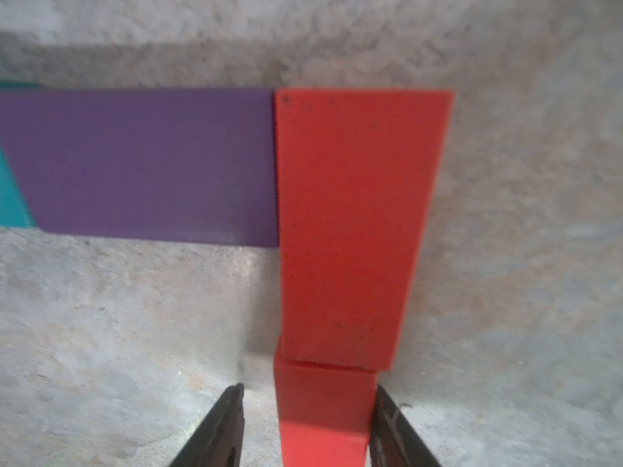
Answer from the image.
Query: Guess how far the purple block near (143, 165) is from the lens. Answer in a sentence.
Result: The distance from the camera to the purple block near (143, 165) is 0.054 metres.
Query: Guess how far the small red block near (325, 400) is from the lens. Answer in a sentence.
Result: The distance from the camera to the small red block near (325, 400) is 0.077 metres.
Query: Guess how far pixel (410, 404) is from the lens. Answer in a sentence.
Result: The distance from the camera to pixel (410, 404) is 0.096 metres.
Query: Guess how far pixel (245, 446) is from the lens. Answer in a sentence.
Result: The distance from the camera to pixel (245, 446) is 0.119 metres.
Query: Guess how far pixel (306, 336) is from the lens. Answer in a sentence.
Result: The distance from the camera to pixel (306, 336) is 0.067 metres.
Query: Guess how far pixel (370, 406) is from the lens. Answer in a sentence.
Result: The distance from the camera to pixel (370, 406) is 0.077 metres.
